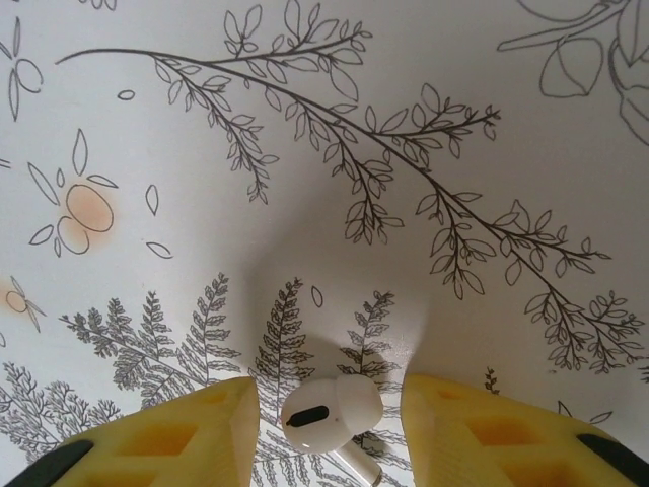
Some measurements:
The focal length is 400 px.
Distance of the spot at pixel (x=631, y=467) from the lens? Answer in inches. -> approx. 2.2 in
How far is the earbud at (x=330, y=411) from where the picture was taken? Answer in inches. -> approx. 3.3 in
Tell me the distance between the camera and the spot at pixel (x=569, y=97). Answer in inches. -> approx. 2.5 in
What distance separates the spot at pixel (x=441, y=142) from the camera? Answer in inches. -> approx. 2.8 in
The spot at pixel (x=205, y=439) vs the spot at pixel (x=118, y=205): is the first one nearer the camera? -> yes
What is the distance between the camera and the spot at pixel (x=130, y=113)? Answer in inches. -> approx. 3.2 in
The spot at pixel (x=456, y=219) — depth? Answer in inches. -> approx. 3.0 in
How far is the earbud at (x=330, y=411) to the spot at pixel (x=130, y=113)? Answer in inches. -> approx. 3.0 in
